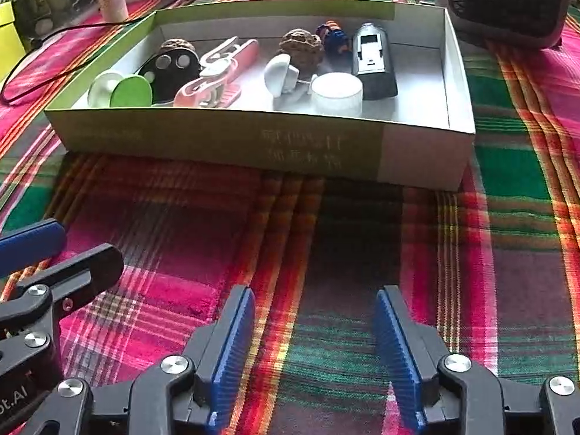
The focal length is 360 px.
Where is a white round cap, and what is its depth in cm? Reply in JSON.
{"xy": [335, 93], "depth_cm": 17.8}
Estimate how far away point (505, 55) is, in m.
0.237
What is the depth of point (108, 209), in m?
0.167
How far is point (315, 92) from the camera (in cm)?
18.1
